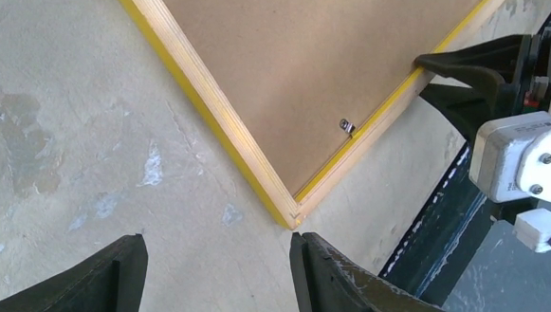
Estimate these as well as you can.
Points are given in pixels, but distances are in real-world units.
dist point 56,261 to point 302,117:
19.7 cm.
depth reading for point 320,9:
31.3 cm.
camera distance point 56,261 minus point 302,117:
-8.9 cm.
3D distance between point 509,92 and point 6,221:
31.2 cm.
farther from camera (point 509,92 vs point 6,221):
Point 509,92.
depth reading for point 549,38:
30.3 cm.
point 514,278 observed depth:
55.6 cm.
